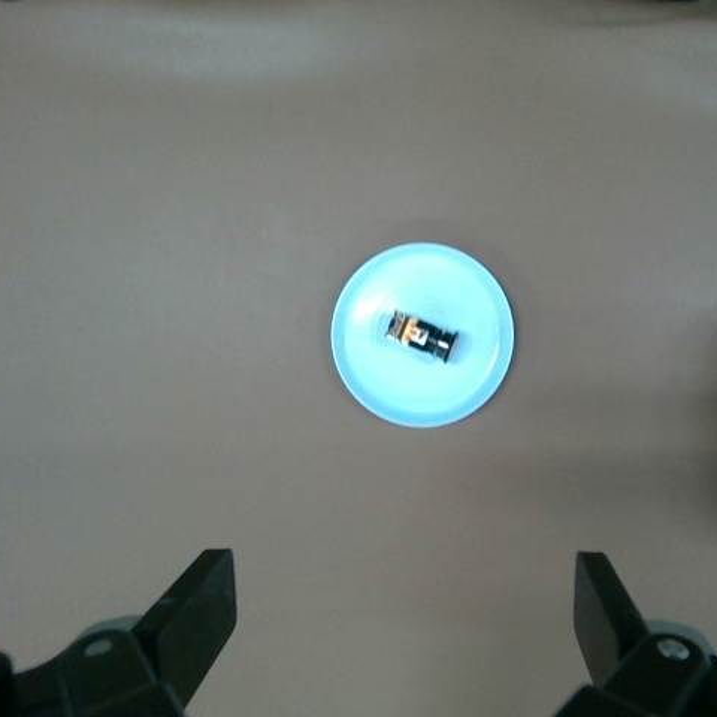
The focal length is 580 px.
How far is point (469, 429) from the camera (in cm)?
61.3
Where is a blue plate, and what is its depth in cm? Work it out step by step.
Position in the image: (433, 283)
Edge pixels: (422, 244), (422, 426)
Size in pixels = 426 − 244 = 182 px
True size ≈ 18.7 cm
Distance = focal length × true size ÷ size in pixels = 580 × 18.7 ÷ 182 = 59.6 cm
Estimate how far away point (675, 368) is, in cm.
60.6
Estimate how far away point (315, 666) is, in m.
0.62
